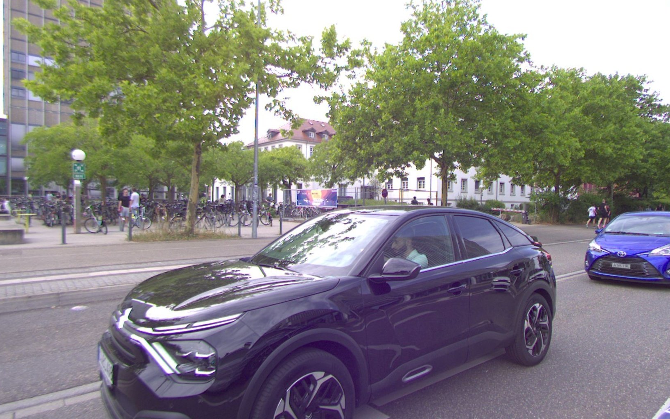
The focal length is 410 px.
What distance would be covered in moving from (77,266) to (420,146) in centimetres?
1368

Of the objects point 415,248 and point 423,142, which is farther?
point 423,142

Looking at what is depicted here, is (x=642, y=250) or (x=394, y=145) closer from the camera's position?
(x=642, y=250)

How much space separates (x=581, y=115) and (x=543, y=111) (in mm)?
11385

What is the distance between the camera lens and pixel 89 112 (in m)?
11.2

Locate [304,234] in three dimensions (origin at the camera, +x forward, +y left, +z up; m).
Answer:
(3.93, 0.29, -0.23)

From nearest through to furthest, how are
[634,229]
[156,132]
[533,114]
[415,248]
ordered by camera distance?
1. [415,248]
2. [634,229]
3. [156,132]
4. [533,114]

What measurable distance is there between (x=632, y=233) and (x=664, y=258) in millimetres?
749

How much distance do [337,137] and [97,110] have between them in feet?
37.8

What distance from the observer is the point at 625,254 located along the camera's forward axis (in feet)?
25.5

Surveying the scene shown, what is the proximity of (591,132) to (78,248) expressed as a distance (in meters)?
28.5

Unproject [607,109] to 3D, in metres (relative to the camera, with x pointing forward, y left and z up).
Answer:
(26.64, -18.38, 6.44)

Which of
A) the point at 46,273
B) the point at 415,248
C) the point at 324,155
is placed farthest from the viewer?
the point at 324,155

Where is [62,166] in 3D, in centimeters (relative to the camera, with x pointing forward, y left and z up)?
(2301, 1496, 228)

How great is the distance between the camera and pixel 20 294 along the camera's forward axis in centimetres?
572

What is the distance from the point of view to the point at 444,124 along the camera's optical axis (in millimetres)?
16699

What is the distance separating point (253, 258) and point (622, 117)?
1311 inches

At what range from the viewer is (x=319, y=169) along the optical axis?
3118 cm

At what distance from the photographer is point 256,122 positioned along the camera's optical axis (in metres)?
13.7

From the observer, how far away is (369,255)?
4445 millimetres

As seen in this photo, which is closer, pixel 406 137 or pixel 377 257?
pixel 377 257

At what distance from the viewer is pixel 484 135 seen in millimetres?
20647

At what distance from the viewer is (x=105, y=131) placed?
1166cm
